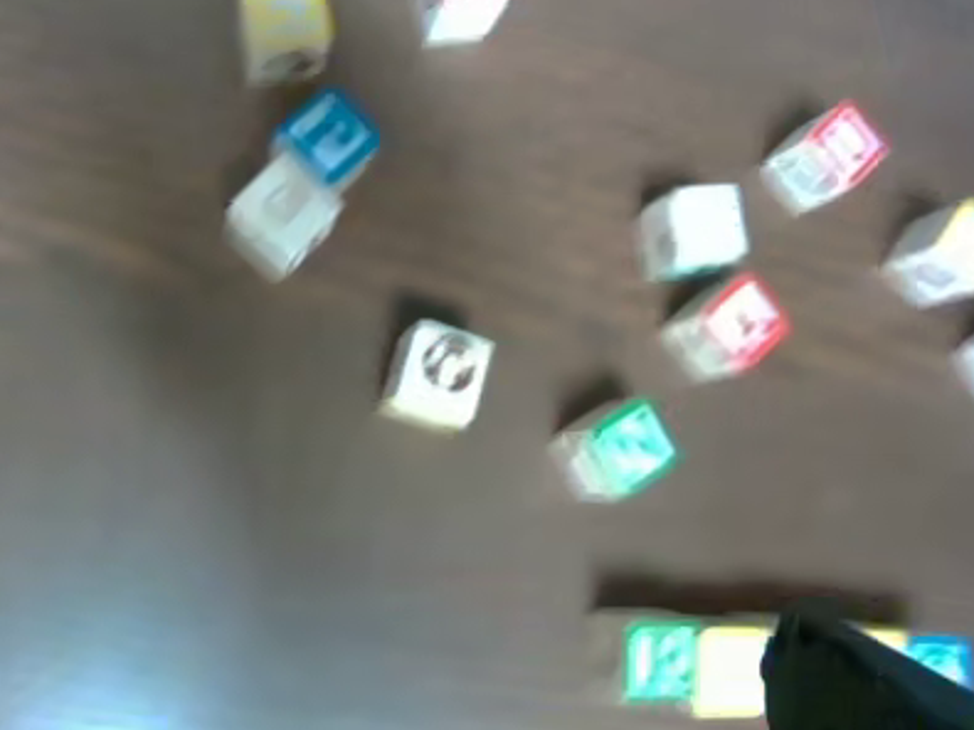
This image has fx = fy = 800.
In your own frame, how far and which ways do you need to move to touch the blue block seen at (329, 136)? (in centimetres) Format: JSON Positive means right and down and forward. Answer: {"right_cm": -1.5, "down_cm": -1.9, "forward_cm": 23.5}
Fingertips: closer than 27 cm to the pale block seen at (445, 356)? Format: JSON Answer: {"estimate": true}
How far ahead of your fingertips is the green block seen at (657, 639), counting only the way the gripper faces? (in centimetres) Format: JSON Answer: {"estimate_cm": 15.3}
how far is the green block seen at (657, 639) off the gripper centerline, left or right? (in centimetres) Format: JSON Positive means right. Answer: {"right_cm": 10.7}
